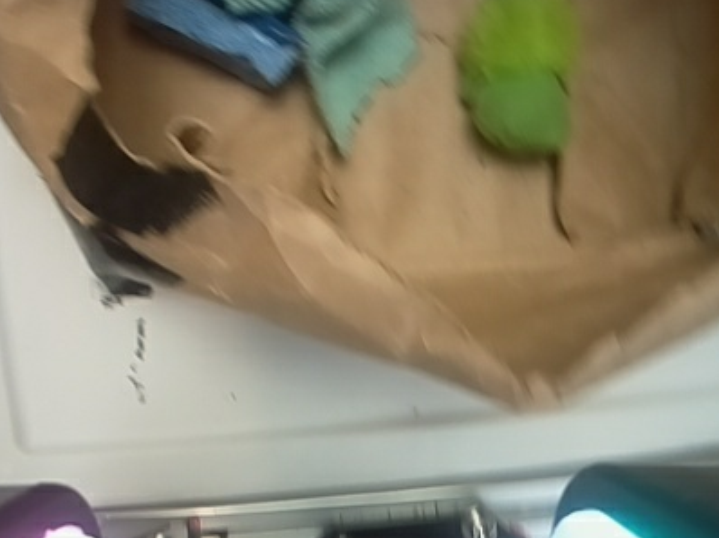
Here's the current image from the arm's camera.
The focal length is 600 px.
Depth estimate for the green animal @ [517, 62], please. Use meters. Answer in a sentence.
I'd say 0.212 m.

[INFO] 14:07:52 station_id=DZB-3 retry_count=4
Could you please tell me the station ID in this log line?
DZB-3

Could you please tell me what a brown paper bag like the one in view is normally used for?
Carrying or holding items

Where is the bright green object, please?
The bright green object is on the brown paper.

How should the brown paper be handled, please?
Gently, to avoid tearing it

